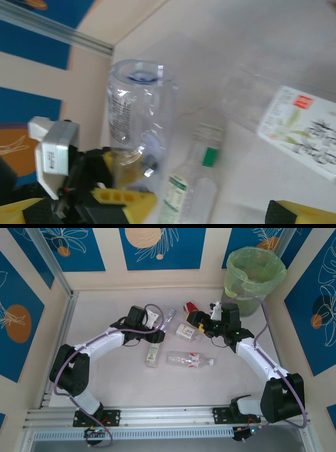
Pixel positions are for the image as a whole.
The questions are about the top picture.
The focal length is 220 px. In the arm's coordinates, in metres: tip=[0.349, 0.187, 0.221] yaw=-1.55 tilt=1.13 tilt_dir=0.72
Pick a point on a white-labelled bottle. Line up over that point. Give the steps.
White-labelled bottle: pixel (308, 131)
Going straight down, the gripper lands at: (332, 203)
Gap right in the image ≈ 0.008 m, ignoring height (the point only appears left of the landing spot because of the viewpoint)
Gap up in the image ≈ 0.061 m
Image right, in the arm's axes = (cos(yaw), sin(yaw)) = (cos(-1.55), sin(-1.55)) = (0.021, -1.000)
Image up, in the arm's axes = (-sin(yaw), cos(yaw)) = (1.000, 0.021)
Move = gap right · image right + gap up · image up = 0.008 · (0.021, -1.000) + 0.061 · (1.000, 0.021) = (0.061, -0.007) m
New position = tip + move = (0.349, 0.187) + (0.061, -0.007) = (0.410, 0.180) m
Length of the move = √(0.061² + (-0.007)²) = 0.061 m
Lined up before the move (within 0.02 m)? 0.061 ≥ 0.02, so no
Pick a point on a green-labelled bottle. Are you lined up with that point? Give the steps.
Green-labelled bottle: pixel (186, 212)
Going straight down, the gripper lands at: (332, 203)
Gap right in the image ≈ -0.140 m
Gap up in the image ≈ -0.013 m
Image right, in the arm's axes = (cos(yaw), sin(yaw)) = (cos(-1.55), sin(-1.55)) = (0.021, -1.000)
Image up, in the arm's axes = (-sin(yaw), cos(yaw)) = (1.000, 0.021)
Move = gap right · image right + gap up · image up = -0.140 · (0.021, -1.000) + (-0.013) · (1.000, 0.021) = (-0.016, 0.140) m
New position = tip + move = (0.349, 0.187) + (-0.016, 0.140) = (0.333, 0.327) m
Length of the move = √((-0.016)² + 0.140²) = 0.141 m
Lined up (within 0.02 m)? 0.141 ≥ 0.02, so no
